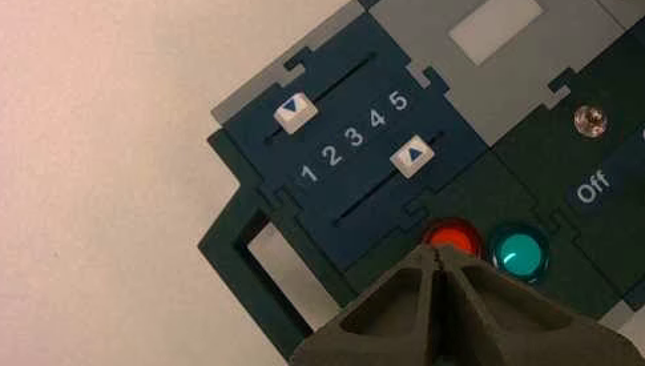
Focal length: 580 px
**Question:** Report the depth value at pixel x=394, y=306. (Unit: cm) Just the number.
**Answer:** 9.9

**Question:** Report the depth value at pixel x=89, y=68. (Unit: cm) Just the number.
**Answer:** 41.9

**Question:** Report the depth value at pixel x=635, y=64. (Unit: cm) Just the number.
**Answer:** 28.3

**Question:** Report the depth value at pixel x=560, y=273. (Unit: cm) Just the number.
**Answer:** 27.4

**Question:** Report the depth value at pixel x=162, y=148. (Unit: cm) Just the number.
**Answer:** 40.3

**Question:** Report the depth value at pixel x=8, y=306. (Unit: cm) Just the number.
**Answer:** 40.3

